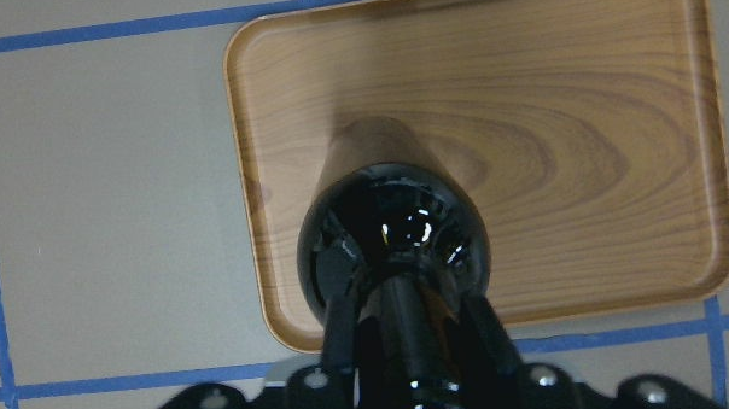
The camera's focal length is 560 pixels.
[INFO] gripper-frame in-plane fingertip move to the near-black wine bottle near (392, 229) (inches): 0.1 left and 0.8 up
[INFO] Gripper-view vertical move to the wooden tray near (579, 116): up
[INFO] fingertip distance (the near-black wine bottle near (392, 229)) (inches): 1.5
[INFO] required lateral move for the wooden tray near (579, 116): right
